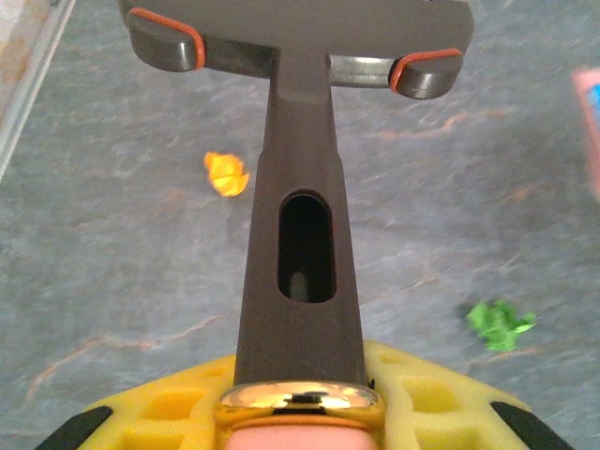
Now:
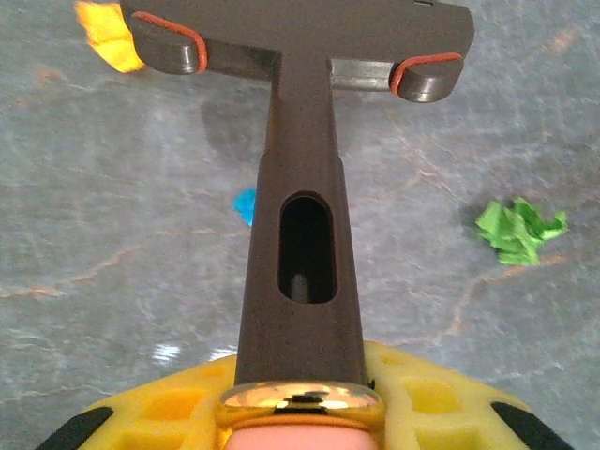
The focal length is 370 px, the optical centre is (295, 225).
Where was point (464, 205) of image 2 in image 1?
[459, 303]
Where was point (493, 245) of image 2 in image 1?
[481, 335]
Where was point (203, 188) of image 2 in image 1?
hidden
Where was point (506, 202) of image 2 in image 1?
[489, 303]
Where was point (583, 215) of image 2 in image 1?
[548, 316]
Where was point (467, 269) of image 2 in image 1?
[461, 353]
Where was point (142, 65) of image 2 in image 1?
[237, 192]
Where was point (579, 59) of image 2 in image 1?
[533, 205]
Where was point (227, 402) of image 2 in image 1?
on the gripper
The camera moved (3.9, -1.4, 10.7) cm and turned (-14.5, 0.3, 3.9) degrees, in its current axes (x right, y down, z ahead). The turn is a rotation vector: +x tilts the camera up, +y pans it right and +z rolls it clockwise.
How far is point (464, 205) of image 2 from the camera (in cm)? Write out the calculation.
Same point in image 1: (459, 303)
Lens distortion: small
Corrected for the turn = (459, 303) rotated by (14.5, -0.3, -3.9) degrees = (456, 197)
Shift in x = 456 − 464 = -8 px, too small to triangulate
Depth by eye ≈ 28.0 cm
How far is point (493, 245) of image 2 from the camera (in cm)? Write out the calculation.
Same point in image 1: (481, 335)
Lens distortion: small
Corrected for the turn = (481, 335) rotated by (14.5, -0.3, -3.9) degrees = (475, 226)
Shift in y = 226 − 245 = -19 px
Pixels from centre = 226 − 225 = 1 px
Depth = (focal length × move down − pixels from centre × move ahead) ÷ shift = (370 × (-1.4) − 1 × 10.7) ÷ (-19) = (-518 − 10.7) ÷ (-19) = -528.7 ÷ (-19) = 27.8 cm
